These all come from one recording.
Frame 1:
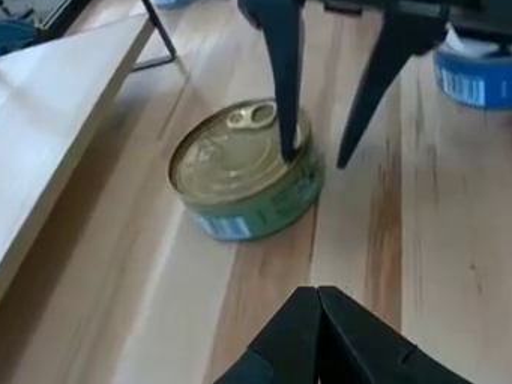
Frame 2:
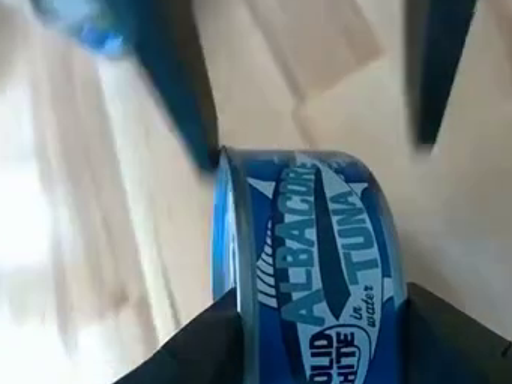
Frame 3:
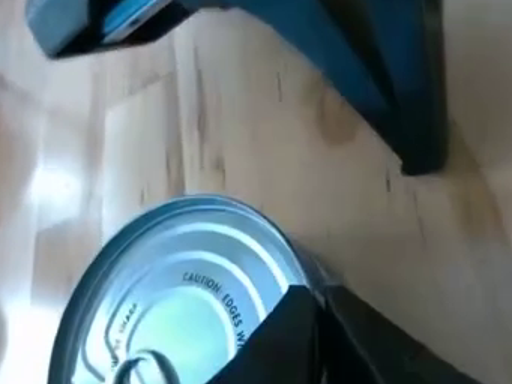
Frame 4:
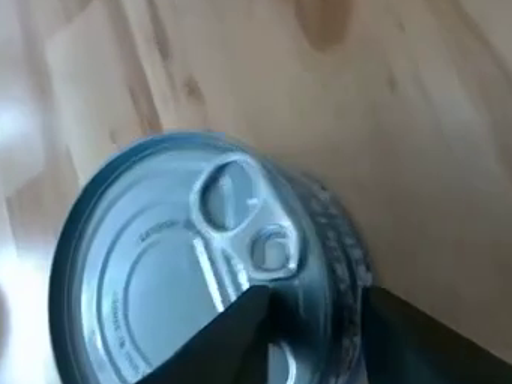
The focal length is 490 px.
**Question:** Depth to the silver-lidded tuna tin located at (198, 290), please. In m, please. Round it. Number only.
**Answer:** 0.11

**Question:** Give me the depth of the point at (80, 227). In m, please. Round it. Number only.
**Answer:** 0.13

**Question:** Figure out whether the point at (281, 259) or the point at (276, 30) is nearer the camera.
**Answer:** point at (281, 259)

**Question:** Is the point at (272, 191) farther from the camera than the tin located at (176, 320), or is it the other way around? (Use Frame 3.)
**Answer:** point at (272, 191)

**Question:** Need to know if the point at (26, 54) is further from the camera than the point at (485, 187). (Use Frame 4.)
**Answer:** Yes.

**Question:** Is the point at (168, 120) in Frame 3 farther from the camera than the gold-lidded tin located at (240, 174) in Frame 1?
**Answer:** No.

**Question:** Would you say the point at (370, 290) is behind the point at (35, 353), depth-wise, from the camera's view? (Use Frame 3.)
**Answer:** No.

